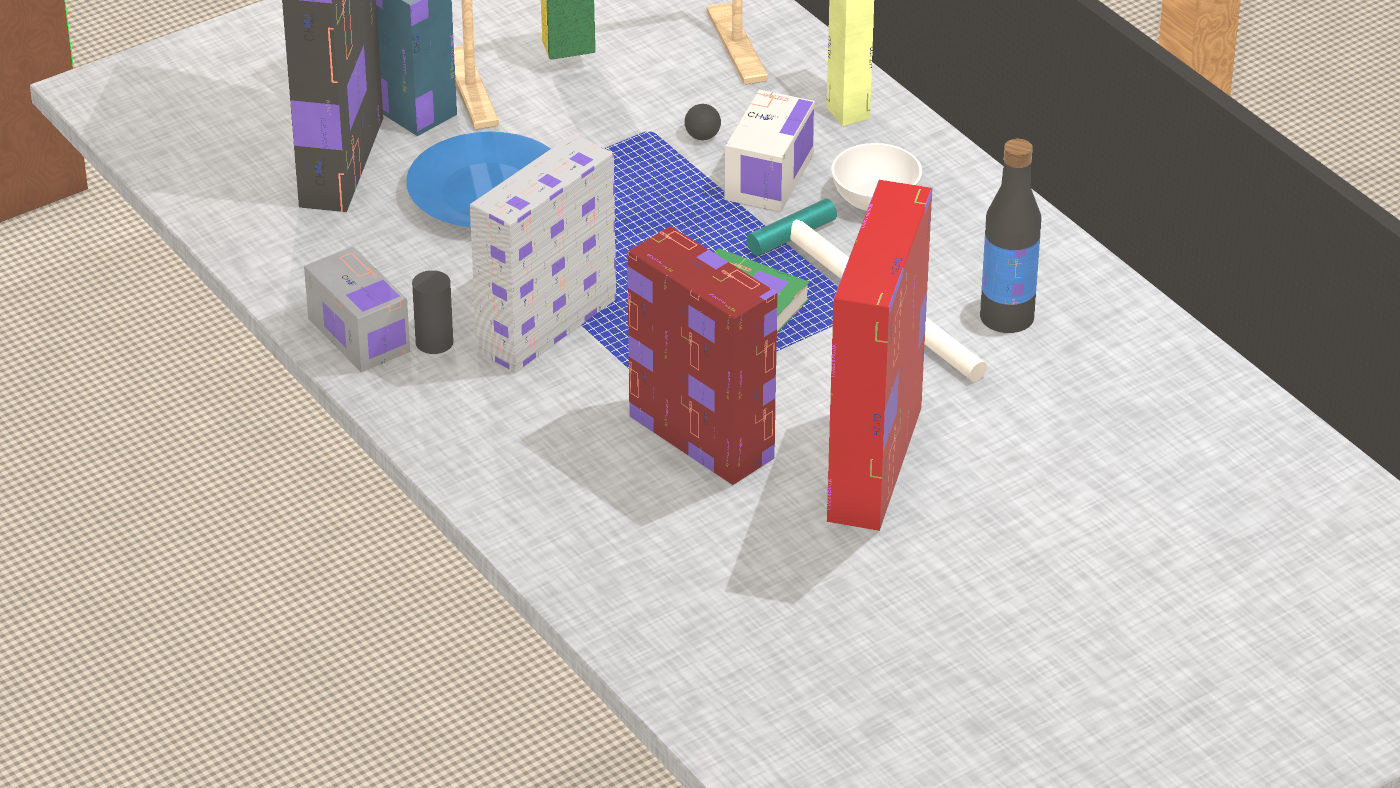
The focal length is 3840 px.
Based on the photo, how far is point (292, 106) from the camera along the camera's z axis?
169.74 inches

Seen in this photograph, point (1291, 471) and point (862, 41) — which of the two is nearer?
point (1291, 471)

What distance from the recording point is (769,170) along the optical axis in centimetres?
436.5

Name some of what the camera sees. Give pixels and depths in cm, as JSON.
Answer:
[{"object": "ball", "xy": [702, 121], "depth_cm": 447.5}]

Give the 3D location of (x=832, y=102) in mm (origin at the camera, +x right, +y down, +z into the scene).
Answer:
(156, -344, 4534)

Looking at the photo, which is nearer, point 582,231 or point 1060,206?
point 582,231

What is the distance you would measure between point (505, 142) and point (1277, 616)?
1130mm

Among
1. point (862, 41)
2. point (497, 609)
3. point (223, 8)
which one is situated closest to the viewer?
point (862, 41)

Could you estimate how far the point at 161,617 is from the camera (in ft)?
16.707

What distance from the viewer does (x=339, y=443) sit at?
5.366 metres

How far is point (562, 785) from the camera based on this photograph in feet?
15.928

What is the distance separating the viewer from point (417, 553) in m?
5.190

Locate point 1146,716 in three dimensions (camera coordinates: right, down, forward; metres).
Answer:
(0.438, 0.316, 3.767)

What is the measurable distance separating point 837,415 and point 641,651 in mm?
312

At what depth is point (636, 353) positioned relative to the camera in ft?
13.285

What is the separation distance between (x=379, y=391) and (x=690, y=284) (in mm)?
416

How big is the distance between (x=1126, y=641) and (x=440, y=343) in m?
0.844

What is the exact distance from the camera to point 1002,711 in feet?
12.377
